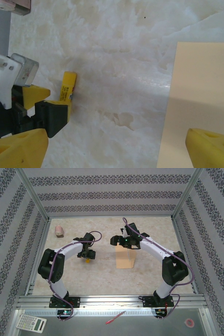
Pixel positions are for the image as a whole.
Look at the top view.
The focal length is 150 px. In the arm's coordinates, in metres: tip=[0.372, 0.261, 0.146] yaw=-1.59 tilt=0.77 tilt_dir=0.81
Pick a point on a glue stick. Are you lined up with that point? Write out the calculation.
Glue stick: pixel (69, 85)
Going straight down, the gripper lands at: (171, 109)
Offset right in the image: about -0.199 m
Offset up in the image: about 0.035 m
Image right, in the arm's axes = (cos(yaw), sin(yaw)) = (cos(-1.59), sin(-1.59)) = (-0.019, -1.000)
Image up, in the arm's axes = (-sin(yaw), cos(yaw)) = (1.000, -0.019)
Move = offset right * image right + offset up * image up = -0.199 * (-0.019, -1.000) + 0.035 * (1.000, -0.019) = (0.039, 0.198) m
Target = tip + move = (0.372, 0.261) + (0.039, 0.198) = (0.411, 0.459) m
Length of the move = sqrt(0.039^2 + 0.198^2) = 0.202 m
Lined up (within 0.02 m)? 0.202 >= 0.02, so no
